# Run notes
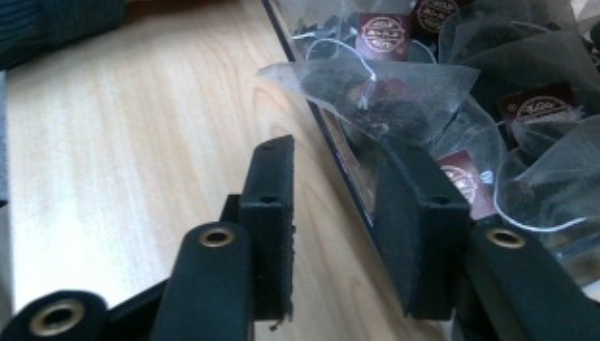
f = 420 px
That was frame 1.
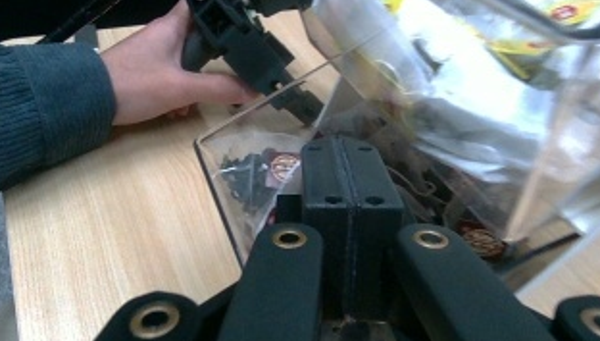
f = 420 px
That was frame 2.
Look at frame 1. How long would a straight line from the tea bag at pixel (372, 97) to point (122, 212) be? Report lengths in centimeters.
12 centimetres
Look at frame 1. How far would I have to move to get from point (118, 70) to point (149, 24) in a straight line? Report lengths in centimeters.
4 centimetres
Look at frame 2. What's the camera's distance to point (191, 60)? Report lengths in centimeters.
30 centimetres
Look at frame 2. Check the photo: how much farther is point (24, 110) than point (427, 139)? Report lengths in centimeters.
10 centimetres
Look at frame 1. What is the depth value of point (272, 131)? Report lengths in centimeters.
22 centimetres
